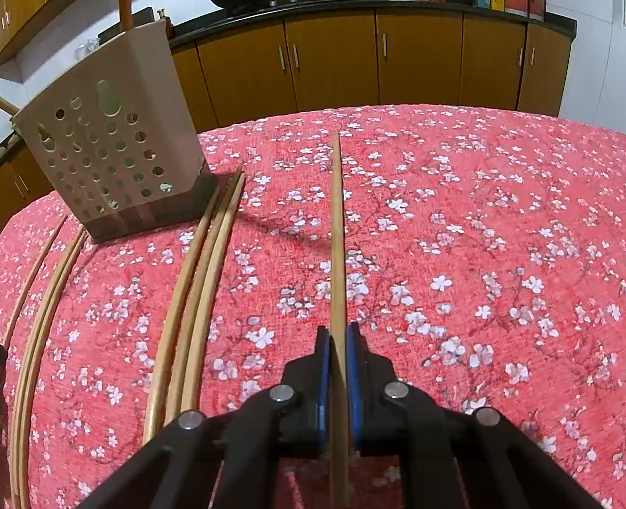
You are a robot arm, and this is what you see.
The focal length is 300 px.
Can you tell how far point (135, 84) is from the camera?
Around 12.8 cm.
How much distance separates the camera from point (196, 56)?
Point (196, 56) sits about 99.1 cm away.
Point (230, 140) or point (466, 167), which one's closer?
point (466, 167)
Camera distance of point (421, 72)?
I'd say 111.1 cm.
Distance, point (466, 167) to point (230, 140)?
It comes to 23.3 cm.
Which one's further back, point (208, 93) or point (153, 389)?
Point (208, 93), by depth.
